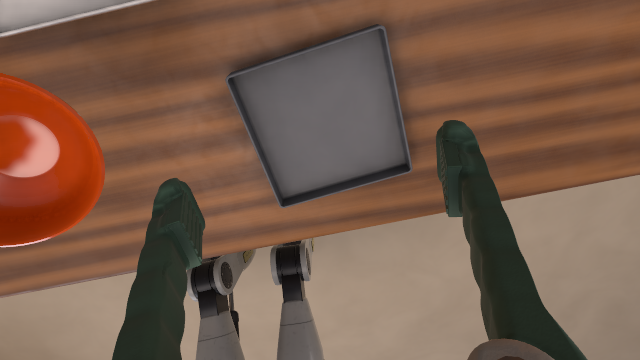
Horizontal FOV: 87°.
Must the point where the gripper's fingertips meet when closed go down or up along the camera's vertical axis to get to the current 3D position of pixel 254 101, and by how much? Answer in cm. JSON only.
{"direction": "up", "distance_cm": 9.2}

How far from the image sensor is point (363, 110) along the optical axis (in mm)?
412

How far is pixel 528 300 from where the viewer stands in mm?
78

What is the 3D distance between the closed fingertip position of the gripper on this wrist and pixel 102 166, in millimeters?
166

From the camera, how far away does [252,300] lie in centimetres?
158.5

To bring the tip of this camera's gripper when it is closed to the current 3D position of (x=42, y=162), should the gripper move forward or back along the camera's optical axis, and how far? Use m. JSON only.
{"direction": "forward", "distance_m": 0.086}

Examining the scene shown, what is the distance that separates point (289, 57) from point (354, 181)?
0.18m

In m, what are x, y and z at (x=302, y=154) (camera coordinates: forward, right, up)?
(0.436, -0.023, 0.033)

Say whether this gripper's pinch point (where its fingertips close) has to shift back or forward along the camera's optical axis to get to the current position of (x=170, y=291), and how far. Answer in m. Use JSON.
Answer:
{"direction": "back", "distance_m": 0.061}

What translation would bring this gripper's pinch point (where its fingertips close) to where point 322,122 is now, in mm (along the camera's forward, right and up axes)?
(240, 6, 69)

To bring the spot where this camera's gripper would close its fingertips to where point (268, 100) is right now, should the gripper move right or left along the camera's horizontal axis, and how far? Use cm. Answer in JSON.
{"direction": "left", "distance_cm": 5.8}

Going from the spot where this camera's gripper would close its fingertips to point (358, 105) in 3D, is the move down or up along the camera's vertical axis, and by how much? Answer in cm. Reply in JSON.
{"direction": "up", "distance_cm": 8.8}

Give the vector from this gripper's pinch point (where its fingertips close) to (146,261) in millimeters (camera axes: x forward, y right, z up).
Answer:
(-54, -60, -31)

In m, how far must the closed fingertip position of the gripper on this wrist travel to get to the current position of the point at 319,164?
0.27

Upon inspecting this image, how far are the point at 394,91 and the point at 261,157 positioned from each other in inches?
6.95

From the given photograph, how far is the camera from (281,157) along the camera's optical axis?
437 millimetres

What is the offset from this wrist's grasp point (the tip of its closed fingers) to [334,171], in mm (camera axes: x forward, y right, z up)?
(273, 22, 10)

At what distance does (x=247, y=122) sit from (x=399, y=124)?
18.4 cm

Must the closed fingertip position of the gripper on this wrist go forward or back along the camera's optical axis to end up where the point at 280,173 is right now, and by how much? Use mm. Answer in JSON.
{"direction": "forward", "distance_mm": 271}

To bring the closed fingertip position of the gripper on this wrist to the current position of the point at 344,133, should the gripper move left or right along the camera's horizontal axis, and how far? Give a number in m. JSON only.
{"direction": "right", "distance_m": 0.034}
